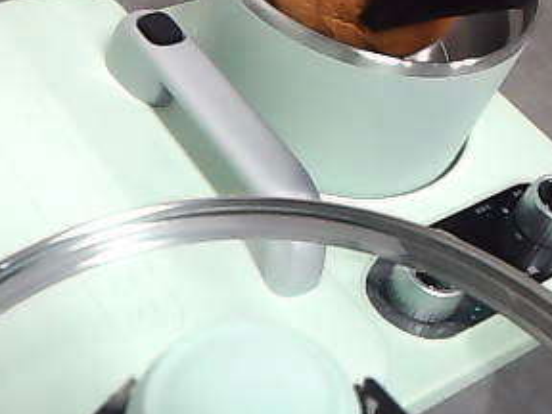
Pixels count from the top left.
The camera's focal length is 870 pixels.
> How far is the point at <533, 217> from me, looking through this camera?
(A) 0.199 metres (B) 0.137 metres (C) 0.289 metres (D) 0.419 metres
(D)
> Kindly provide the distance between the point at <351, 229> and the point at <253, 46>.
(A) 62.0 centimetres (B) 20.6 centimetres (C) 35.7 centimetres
(B)
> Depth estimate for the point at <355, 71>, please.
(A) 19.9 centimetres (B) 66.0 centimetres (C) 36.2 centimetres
(C)
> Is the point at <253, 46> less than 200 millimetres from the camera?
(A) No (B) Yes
(A)
